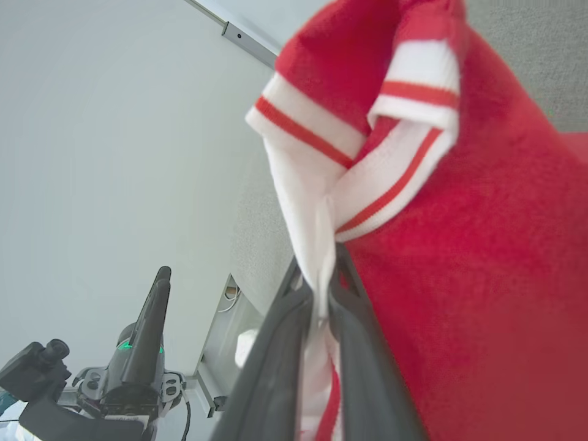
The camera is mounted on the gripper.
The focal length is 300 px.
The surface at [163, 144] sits 28 in from the camera.
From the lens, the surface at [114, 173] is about 27 in away.
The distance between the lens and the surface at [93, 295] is 28 in.
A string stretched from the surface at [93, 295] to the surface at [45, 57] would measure 19 in.
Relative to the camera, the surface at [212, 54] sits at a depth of 28 in.
